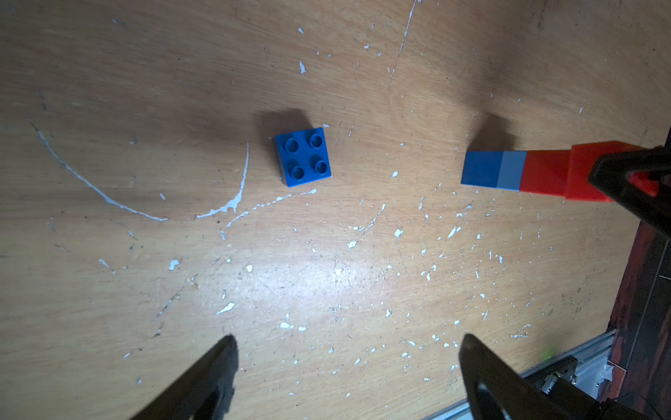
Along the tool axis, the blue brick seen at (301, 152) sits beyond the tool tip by 0.092 m.
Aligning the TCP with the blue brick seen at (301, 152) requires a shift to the left.
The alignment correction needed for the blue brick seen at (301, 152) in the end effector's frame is 0.027 m to the left and 0.051 m up.
